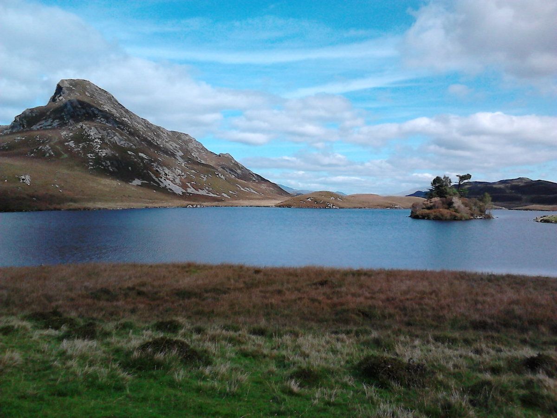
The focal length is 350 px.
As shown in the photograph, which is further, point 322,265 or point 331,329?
point 322,265

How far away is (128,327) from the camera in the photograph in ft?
54.2

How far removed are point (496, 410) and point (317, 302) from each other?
14820 millimetres

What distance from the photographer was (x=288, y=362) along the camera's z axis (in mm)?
12227

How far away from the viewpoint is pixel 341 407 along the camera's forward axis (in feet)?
29.1

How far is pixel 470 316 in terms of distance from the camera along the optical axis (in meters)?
19.8

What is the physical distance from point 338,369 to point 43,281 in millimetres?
26482

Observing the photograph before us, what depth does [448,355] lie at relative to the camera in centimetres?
1320

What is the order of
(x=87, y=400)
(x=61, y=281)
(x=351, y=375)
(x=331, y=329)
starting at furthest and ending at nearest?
1. (x=61, y=281)
2. (x=331, y=329)
3. (x=351, y=375)
4. (x=87, y=400)

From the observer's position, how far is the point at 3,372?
9.67 meters

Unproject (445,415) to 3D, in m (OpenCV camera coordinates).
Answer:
(4.08, 5.05, 8.47)

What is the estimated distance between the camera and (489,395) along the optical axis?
9484mm

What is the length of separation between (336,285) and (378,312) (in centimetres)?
740

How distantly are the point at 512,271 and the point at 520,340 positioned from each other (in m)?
30.1

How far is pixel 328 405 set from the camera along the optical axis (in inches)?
351

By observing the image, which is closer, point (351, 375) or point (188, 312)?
point (351, 375)

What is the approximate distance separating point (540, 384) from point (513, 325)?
1004 cm

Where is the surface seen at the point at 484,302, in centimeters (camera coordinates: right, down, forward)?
(1364, 616, 2298)

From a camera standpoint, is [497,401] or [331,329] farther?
[331,329]

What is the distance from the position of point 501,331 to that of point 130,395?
58.0 feet

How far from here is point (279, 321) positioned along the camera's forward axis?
62.4 feet

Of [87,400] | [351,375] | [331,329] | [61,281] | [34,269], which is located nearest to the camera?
[87,400]

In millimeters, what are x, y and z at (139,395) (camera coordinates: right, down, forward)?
(-3547, 4783, 8883)
